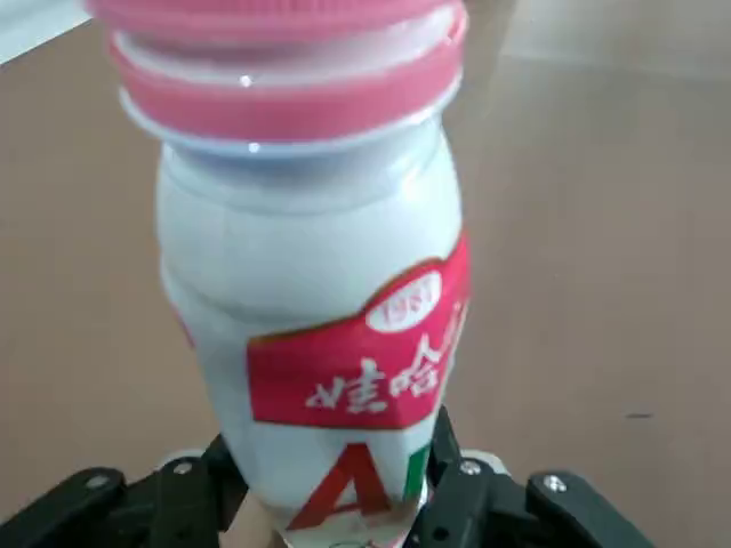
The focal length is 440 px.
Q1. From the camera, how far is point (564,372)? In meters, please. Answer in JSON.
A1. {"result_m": 0.222}

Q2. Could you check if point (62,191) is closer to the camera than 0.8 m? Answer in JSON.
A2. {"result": true}

